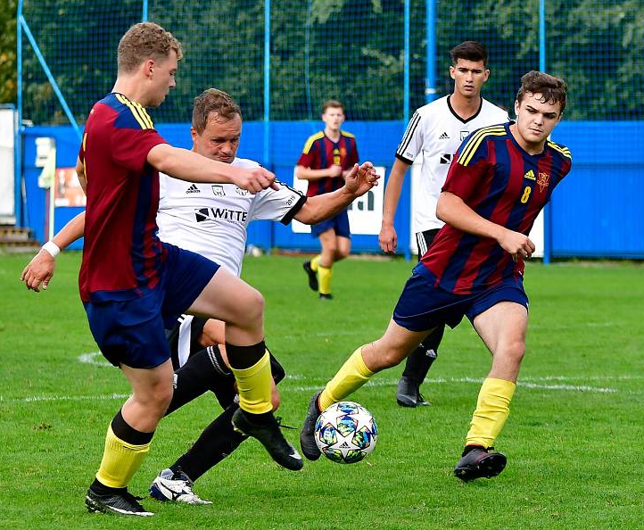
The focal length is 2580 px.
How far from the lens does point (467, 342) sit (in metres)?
22.2

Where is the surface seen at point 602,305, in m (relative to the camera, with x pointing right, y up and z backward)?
(3.11, -0.45, -28.61)

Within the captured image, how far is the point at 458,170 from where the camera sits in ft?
39.2

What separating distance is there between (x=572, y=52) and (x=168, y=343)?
37.8 m

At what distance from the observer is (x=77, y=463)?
11934mm

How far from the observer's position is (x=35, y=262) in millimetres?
10423

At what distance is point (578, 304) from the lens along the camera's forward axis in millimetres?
28794

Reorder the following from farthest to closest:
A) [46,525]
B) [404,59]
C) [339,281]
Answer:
1. [404,59]
2. [339,281]
3. [46,525]

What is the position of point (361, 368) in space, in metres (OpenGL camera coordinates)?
(0.19, -0.50, -12.46)

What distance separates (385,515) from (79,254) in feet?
119

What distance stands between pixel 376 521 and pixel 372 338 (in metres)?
12.4

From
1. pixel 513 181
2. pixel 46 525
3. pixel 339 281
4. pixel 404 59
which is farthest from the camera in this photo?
pixel 404 59

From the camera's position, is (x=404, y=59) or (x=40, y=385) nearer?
(x=40, y=385)

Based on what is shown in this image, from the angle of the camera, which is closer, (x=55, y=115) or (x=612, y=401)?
(x=612, y=401)

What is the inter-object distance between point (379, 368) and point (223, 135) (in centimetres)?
186

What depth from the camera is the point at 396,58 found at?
165 ft

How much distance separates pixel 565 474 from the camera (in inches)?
459

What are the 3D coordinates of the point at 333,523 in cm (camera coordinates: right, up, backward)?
(4, -98, -982)

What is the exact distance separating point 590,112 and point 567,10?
2.61m

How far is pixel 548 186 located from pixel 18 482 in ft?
9.31

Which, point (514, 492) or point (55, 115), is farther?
point (55, 115)

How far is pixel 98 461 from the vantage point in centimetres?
1200

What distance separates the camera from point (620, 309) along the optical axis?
27.8 m
